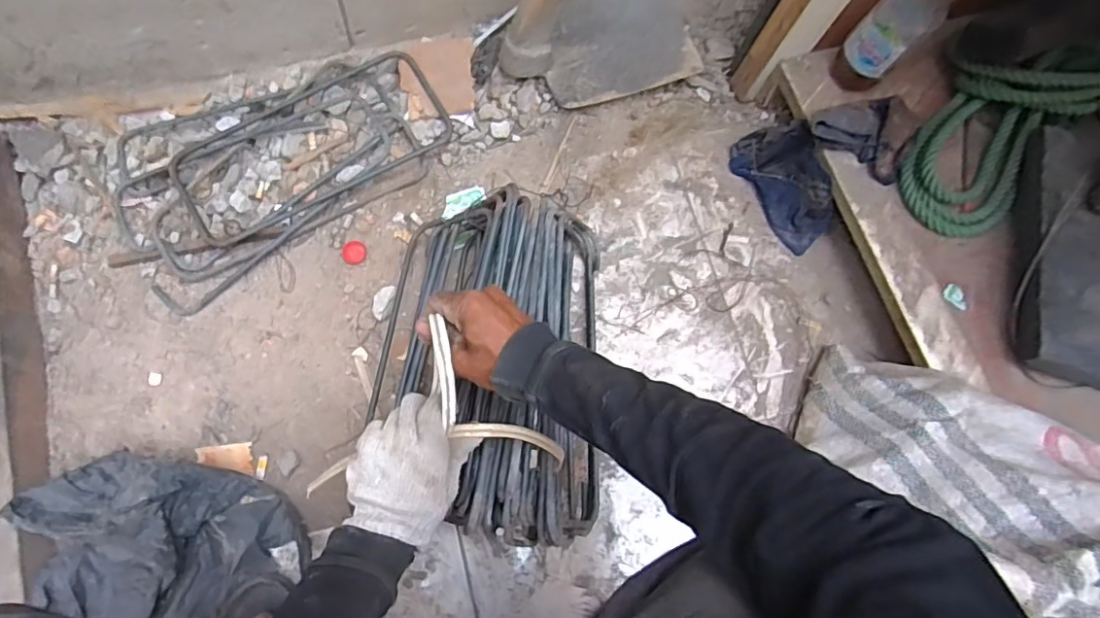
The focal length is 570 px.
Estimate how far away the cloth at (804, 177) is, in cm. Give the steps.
Opposite edges: (755, 196), (892, 102)
Actual size ≈ 21.3 cm
Apparent size = √((892 - 755)² + (196 - 102)²) = 166 px
Depth = focal length × actual size / apparent size = 570 × 21.3 / 166 = 73.1 cm
